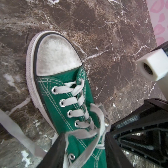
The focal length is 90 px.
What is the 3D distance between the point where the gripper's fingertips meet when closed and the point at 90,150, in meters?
0.038

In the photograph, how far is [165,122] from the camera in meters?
0.109

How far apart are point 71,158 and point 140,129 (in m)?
0.093

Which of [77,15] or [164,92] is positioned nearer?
[164,92]

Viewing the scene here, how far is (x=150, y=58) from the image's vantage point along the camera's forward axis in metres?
0.108

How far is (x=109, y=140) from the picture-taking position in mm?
80

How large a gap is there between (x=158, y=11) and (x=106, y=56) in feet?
1.748

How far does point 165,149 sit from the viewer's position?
115 millimetres

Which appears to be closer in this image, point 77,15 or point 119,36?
point 77,15

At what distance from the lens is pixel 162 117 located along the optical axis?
0.112 m

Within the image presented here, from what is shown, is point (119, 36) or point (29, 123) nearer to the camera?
point (29, 123)

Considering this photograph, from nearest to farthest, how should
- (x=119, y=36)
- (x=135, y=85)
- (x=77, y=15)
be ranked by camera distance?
(x=77, y=15), (x=119, y=36), (x=135, y=85)

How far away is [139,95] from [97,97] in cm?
19.6

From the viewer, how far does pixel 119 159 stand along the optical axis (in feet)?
0.202

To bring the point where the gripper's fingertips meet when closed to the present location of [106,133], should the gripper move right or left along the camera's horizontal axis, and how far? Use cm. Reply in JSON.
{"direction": "right", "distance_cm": 2.2}

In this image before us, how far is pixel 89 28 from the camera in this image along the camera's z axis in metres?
0.220

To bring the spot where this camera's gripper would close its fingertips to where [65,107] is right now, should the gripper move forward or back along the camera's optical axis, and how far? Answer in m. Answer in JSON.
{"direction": "forward", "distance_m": 0.028}

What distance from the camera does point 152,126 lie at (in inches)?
4.51

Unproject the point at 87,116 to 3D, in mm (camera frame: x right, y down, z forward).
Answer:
(4, 41, 129)

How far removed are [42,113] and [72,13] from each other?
0.624 ft

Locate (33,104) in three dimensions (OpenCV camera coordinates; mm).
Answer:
(-72, 28, 135)

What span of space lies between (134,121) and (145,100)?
5.5cm

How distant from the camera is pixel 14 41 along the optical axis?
5.12 inches

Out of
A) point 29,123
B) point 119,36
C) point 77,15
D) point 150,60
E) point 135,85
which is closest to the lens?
point 150,60

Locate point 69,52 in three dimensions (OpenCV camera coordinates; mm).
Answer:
(-20, -41, 132)

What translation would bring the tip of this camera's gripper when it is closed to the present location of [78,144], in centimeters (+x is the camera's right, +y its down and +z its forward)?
(-0.6, 2.4, 2.9)

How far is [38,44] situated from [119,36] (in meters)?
0.260
